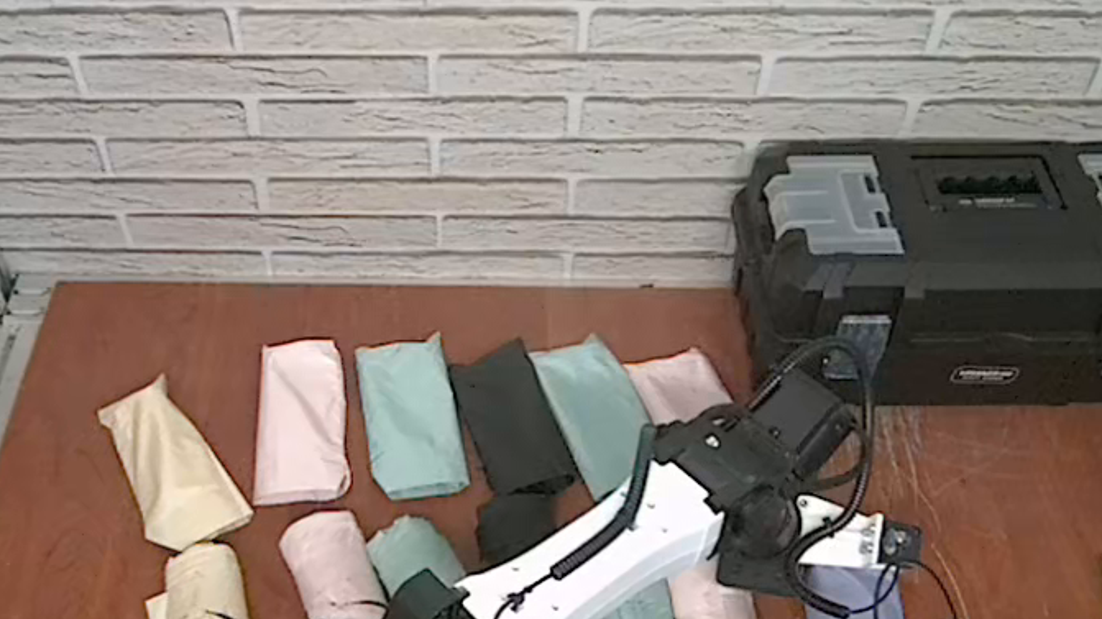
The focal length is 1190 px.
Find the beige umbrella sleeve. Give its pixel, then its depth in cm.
(181, 490), 104.0 cm
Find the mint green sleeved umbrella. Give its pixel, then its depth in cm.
(408, 408), 111.7 cm
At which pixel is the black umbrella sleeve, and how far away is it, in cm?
(513, 432), 109.8 cm
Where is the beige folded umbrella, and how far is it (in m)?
(201, 613), 0.947 m
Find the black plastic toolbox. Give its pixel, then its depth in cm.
(1048, 271), 102.0 cm
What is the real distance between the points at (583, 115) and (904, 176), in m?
0.299
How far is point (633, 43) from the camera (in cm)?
106.4
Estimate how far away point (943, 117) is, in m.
1.130
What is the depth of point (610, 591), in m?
0.712
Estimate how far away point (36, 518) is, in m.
1.054
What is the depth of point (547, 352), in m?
1.160
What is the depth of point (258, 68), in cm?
107.9
